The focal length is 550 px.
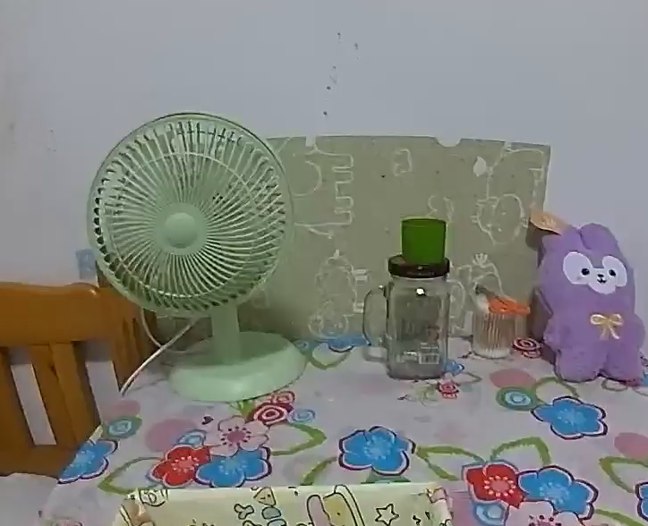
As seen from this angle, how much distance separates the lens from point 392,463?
0.48 m

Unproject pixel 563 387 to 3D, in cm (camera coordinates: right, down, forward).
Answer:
(28.7, 14.5, 60.6)

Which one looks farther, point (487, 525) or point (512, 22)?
point (512, 22)

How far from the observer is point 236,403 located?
61.9cm

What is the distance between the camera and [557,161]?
71.0 cm

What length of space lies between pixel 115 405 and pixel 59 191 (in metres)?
0.35

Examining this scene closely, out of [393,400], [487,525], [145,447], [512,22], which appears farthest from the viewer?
[512,22]

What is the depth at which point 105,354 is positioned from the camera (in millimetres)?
823

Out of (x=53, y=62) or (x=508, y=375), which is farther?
(x=53, y=62)

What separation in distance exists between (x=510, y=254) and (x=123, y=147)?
525mm

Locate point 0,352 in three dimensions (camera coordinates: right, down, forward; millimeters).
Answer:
(-558, 112, 818)

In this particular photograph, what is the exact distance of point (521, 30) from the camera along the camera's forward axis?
67.3 cm

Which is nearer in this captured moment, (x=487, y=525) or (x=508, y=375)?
(x=487, y=525)

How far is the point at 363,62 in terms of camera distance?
70.5 centimetres

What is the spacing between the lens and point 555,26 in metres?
0.67

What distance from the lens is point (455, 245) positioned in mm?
752

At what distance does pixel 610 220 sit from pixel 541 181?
0.12 m

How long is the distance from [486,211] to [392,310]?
21.6 cm

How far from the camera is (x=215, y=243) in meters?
0.54

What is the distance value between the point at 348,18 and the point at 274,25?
9.7 centimetres

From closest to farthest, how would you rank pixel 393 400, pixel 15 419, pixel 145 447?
pixel 145 447
pixel 393 400
pixel 15 419

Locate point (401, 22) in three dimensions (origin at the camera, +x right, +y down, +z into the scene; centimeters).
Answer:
(8.6, -32.6, 68.7)

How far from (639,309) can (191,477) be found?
67.8cm
